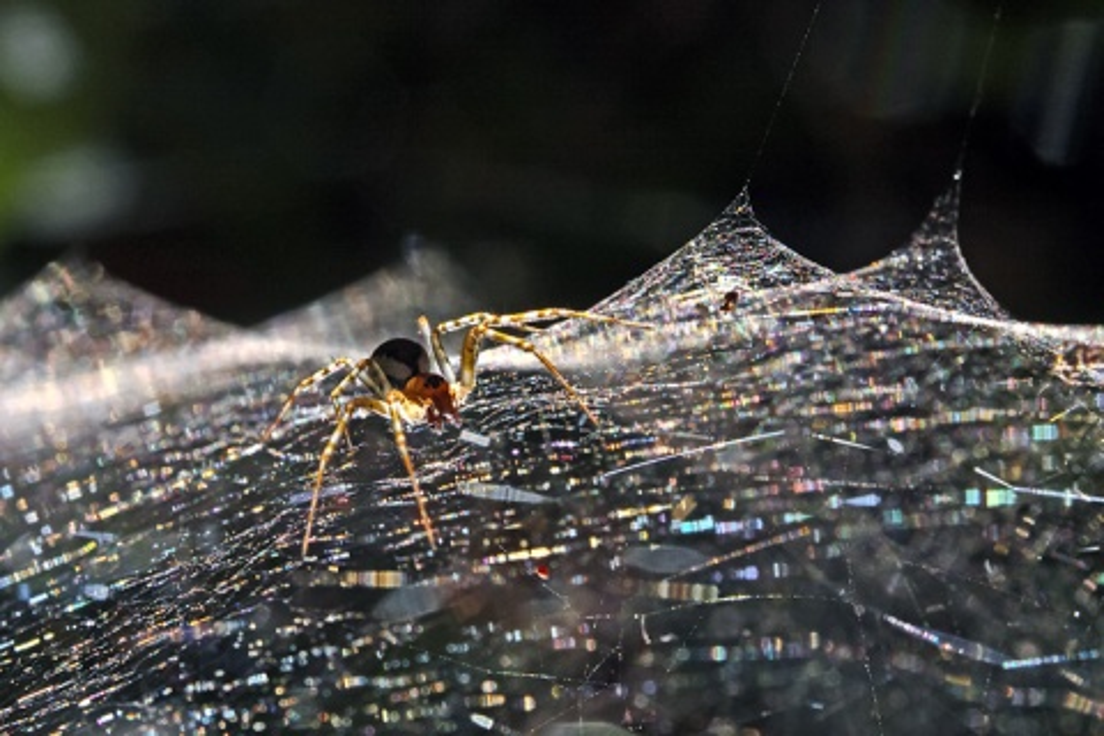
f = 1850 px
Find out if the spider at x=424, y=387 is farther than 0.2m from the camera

No

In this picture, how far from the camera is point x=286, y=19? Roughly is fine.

It's 11cm away.

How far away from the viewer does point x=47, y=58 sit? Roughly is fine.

Close to 10cm.

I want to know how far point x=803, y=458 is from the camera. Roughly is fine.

7cm.

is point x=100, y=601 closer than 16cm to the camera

Yes

